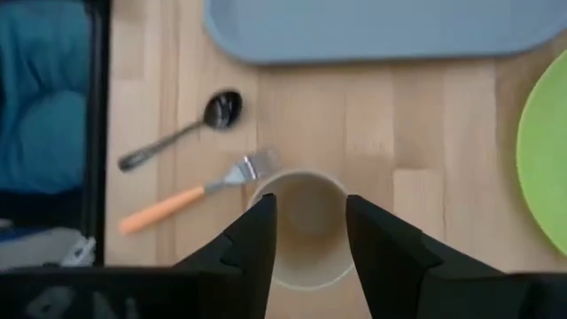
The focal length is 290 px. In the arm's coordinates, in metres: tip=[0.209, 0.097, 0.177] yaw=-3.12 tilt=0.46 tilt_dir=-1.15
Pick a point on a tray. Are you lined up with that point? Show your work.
Tray: pixel (268, 31)
Spot straight below the gripper: (328, 189)
Offset right in the image ≈ -0.057 m
Offset up in the image ≈ 0.159 m
Image right, in the arm's axes = (cos(yaw), sin(yaw)) = (cos(-3.12), sin(-3.12)) = (-1.000, -0.022)
Image up, in the arm's axes = (-sin(yaw), cos(yaw)) = (0.022, -1.000)
Move = offset right × image right + offset up × image up = -0.057 × (-1.000, -0.022) + 0.159 × (0.022, -1.000) = (0.060, -0.158) m
Target = tip + move = (0.209, 0.097) + (0.060, -0.158) = (0.269, -0.061) m
Distance to move = √(0.060² + (-0.158)²) = 0.169 m
Lined up (within 0.02 m)? 0.169 ≥ 0.02, so no
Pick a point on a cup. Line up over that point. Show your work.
Cup: pixel (312, 227)
Spot straight below the gripper: (328, 189)
Offset right in the image ≈ -0.014 m
Offset up in the image ≈ -0.034 m
Image right, in the arm's axes = (cos(yaw), sin(yaw)) = (cos(-3.12), sin(-3.12)) = (-1.000, -0.022)
Image up, in the arm's axes = (-sin(yaw), cos(yaw)) = (0.022, -1.000)
Move = offset right × image right + offset up × image up = -0.014 × (-1.000, -0.022) + (-0.034) × (0.022, -1.000) = (0.013, 0.034) m
Target = tip + move = (0.209, 0.097) + (0.013, 0.034) = (0.222, 0.131) m
Distance to move = √(0.013² + 0.034²) = 0.036 m
Lined up already (within 0.02 m)? 0.036 ≥ 0.02, so no
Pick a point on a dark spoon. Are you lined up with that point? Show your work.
Dark spoon: pixel (223, 107)
Spot straight below the gripper: (328, 189)
Offset right in the image ≈ -0.105 m
Offset up in the image ≈ 0.084 m
Image right, in the arm's axes = (cos(yaw), sin(yaw)) = (cos(-3.12), sin(-3.12)) = (-1.000, -0.022)
Image up, in the arm's axes = (-sin(yaw), cos(yaw)) = (0.022, -1.000)
Move = offset right × image right + offset up × image up = -0.105 × (-1.000, -0.022) + 0.084 × (0.022, -1.000) = (0.107, -0.082) m
Target = tip + move = (0.209, 0.097) + (0.107, -0.082) = (0.316, 0.015) m
Distance to move = √(0.107² + (-0.082)²) = 0.135 m
Lined up (within 0.02 m)? 0.135 ≥ 0.02, so no
